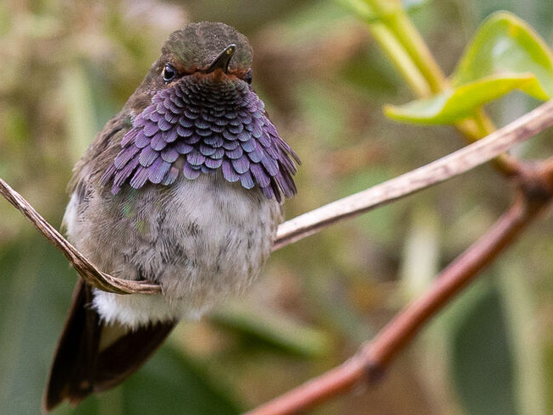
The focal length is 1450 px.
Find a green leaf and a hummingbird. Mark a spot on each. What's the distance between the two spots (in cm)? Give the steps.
Green leaf: at (489, 73), depth: about 21.3 cm
Hummingbird: at (171, 206), depth: about 20.2 cm
Difference in the image plane: about 5.0 cm
Depth difference = 21.3 - 20.2 = 1.1 cm
Total distance = sqrt(difference in the image plane^2 + depth difference^2) = sqrt(5.0^2 + 1.1^2) = 5.1 cm
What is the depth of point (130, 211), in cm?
20.3
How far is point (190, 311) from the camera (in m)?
0.21
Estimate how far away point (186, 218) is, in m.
0.20
